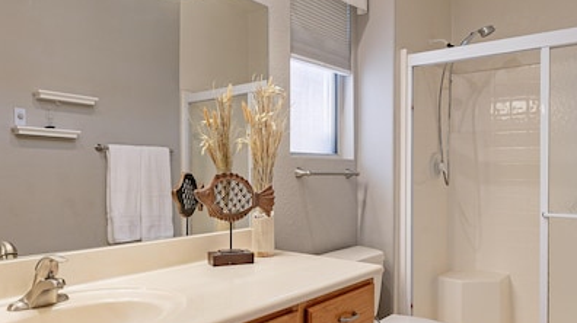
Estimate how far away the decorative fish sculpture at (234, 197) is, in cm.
165.7
